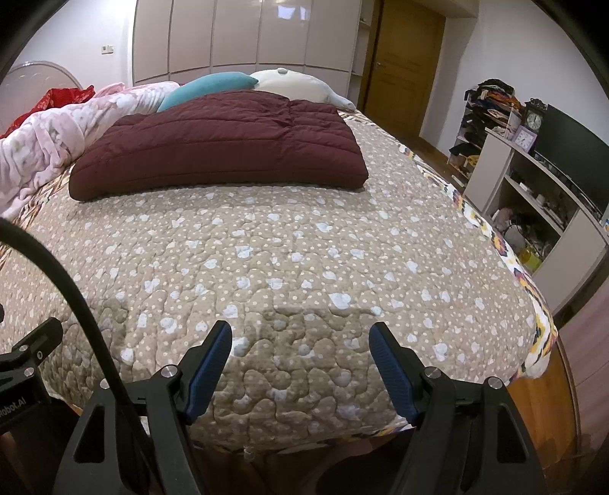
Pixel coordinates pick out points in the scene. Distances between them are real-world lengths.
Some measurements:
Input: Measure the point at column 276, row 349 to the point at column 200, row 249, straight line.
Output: Taking depth into account, the point at column 276, row 349 and the point at column 200, row 249 are 12.6 cm apart.
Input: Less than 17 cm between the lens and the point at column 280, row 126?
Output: No.
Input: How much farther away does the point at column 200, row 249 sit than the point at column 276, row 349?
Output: From the viewpoint, the point at column 200, row 249 is farther than the point at column 276, row 349 by approximately 5.6 cm.
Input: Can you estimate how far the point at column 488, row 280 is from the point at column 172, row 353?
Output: Taking depth into account, the point at column 172, row 353 and the point at column 488, row 280 are 34.8 cm apart.
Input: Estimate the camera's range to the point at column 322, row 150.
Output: The scene depth at the point at column 322, row 150 is 28.5 cm.
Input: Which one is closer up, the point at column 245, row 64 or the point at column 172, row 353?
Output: The nearer to the camera, of the point at column 245, row 64 and the point at column 172, row 353, is the point at column 172, row 353.
